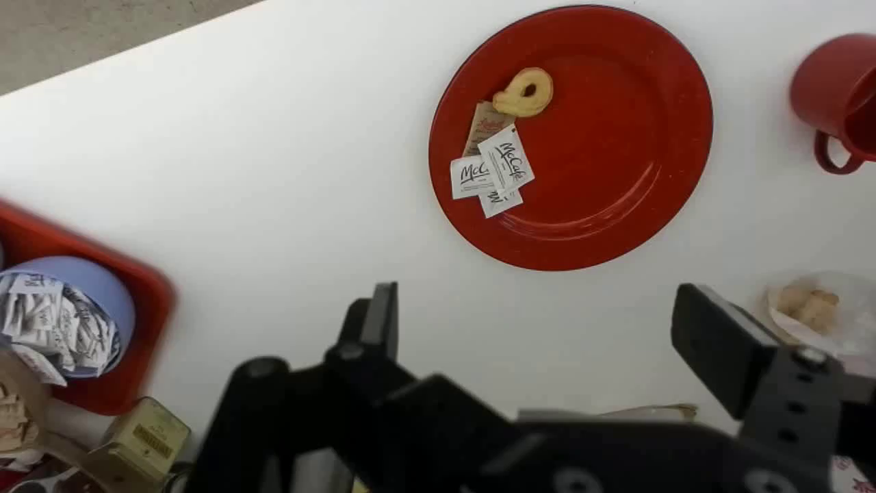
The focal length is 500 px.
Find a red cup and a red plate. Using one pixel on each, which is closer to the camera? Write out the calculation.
Red cup: pixel (835, 79), depth ≈ 39.8 cm
Red plate: pixel (619, 135), depth ≈ 48.1 cm
Comparison: 39.8 < 48.1
Closer to the camera: red cup
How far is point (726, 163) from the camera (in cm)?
49.2
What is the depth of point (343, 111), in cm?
48.2
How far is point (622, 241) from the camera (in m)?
0.524
